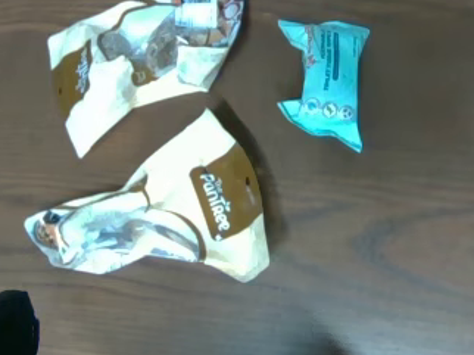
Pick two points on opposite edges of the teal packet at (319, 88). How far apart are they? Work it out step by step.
True size: about 10.5 cm
Endpoints: (316, 136), (324, 23)
Apparent size = sqrt((324 - 316)^2 + (136 - 23)^2) = 113 px
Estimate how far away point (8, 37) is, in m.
0.54
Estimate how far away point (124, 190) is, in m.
0.45
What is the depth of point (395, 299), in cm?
39.9
